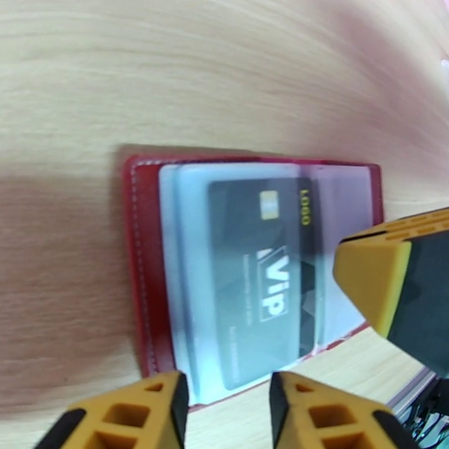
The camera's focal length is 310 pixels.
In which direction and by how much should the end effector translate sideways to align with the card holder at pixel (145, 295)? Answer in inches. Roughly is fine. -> About 1 inch to the left, I think.
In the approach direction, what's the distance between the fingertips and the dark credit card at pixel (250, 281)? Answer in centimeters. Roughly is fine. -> Roughly 4 centimeters.
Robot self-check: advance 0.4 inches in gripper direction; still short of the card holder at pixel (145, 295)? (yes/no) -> yes
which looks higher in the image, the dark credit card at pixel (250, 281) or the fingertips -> The dark credit card at pixel (250, 281) is higher in the image.
